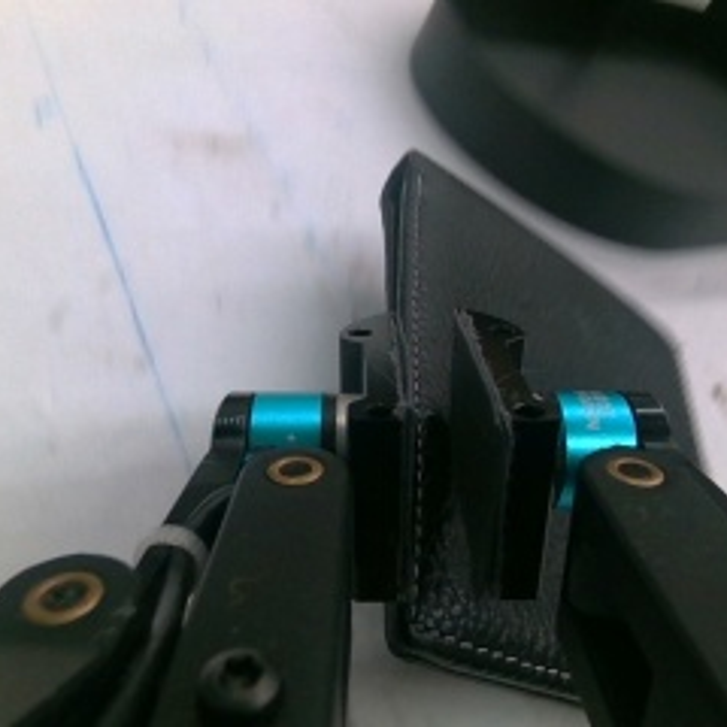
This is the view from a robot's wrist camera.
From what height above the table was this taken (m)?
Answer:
about 0.124 meters
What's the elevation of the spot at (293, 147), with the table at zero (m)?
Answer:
about 0.000 meters
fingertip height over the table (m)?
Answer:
about 0.039 meters
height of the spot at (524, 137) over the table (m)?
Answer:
about 0.021 meters
